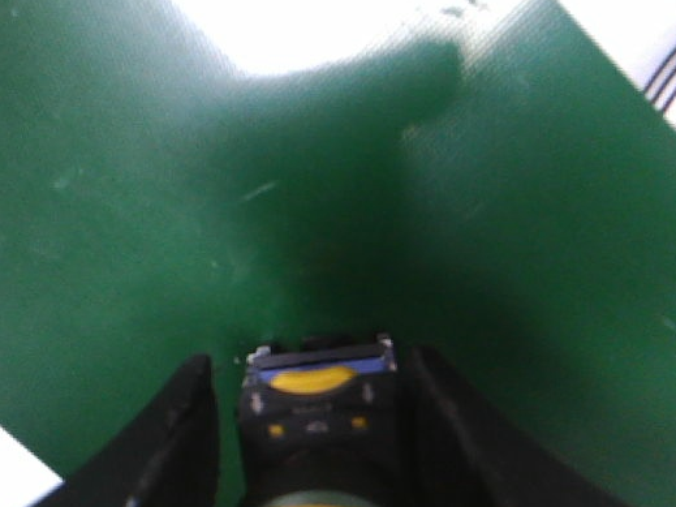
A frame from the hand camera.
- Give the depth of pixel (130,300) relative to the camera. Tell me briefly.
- The camera is 0.141 metres from pixel (130,300).
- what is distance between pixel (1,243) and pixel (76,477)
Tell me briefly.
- Around 0.080 metres, point to point.
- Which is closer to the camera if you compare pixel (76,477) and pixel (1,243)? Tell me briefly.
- That's pixel (76,477).
